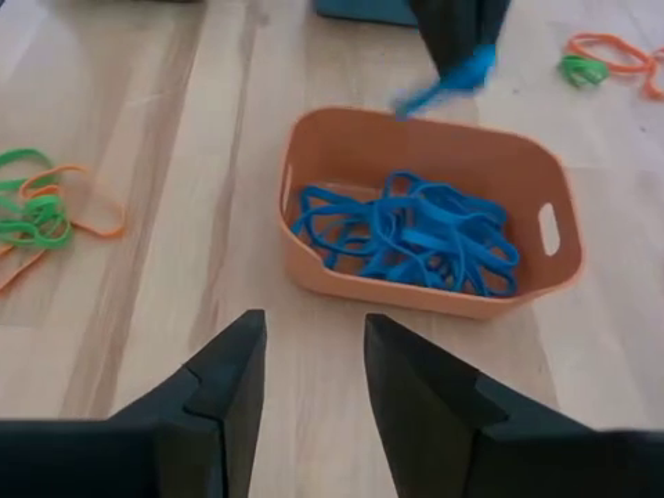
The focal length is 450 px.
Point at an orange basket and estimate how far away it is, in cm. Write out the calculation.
Location: (352, 144)
Edges: (418, 309), (447, 123)
Size in pixels = √((447 − 418)² + (309 − 123)²) = 188 px
Actual size ≈ 11.1 cm
Depth = focal length × actual size / size in pixels = 450 × 11.1 / 188 = 26.6 cm
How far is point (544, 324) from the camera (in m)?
0.262
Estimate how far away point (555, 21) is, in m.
0.435
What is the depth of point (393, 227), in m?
0.259
